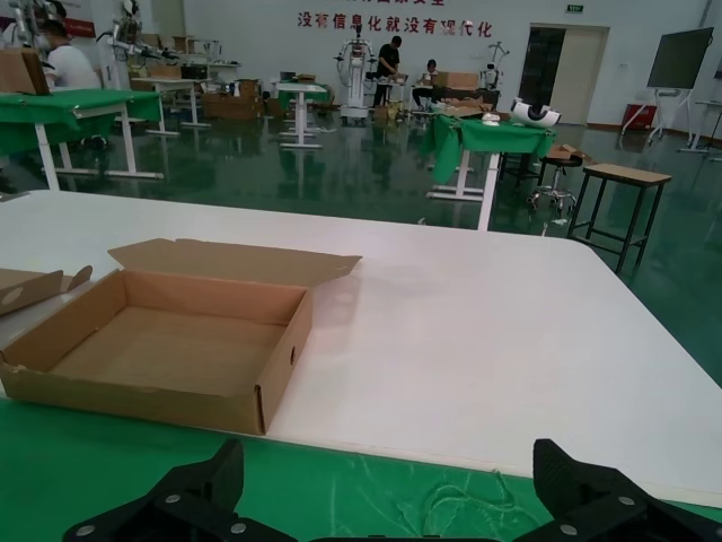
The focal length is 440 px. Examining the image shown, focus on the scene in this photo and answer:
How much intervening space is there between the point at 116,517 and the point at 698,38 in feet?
24.758

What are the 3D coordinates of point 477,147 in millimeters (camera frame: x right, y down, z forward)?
(665, -735, 2565)

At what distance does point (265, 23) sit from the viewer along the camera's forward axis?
264.98 inches

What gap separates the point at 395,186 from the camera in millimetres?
4168

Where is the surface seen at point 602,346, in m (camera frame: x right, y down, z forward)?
(0.300, 0.090, 0.549)

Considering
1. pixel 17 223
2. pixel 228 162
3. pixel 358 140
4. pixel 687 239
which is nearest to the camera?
pixel 17 223

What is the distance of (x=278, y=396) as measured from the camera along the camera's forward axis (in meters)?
0.415

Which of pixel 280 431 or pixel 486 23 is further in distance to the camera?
pixel 486 23

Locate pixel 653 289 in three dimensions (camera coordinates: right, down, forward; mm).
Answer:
(1662, 91, 2507)

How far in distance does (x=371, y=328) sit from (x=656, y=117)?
7875 millimetres

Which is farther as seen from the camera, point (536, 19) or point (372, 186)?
point (536, 19)

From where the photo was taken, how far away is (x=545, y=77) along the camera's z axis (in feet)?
22.087

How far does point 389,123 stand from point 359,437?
677.7 cm

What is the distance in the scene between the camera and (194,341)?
0.520 metres

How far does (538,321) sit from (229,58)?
7.502 metres

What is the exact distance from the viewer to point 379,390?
1.505 feet

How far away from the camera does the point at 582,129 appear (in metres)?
6.899

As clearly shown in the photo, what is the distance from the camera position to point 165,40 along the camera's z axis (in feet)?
20.571

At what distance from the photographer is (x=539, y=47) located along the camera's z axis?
21.732 ft

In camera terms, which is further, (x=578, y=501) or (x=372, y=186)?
(x=372, y=186)

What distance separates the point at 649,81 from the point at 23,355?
7975mm

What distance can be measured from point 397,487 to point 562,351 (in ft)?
0.972

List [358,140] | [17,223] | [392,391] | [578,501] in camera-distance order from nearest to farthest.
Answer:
[578,501]
[392,391]
[17,223]
[358,140]
